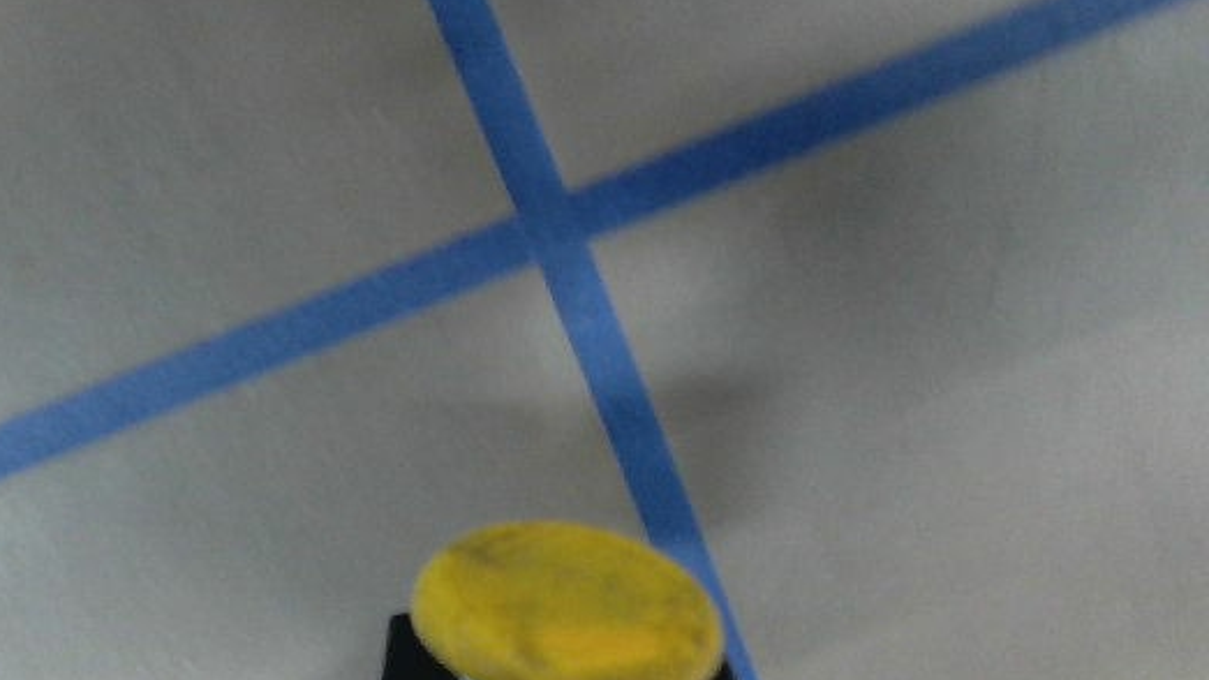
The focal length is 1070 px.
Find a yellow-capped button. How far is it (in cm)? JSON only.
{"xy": [574, 623], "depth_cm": 13.4}
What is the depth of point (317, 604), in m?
0.214
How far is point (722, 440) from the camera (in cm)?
20.7
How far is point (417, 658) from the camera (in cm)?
14.0
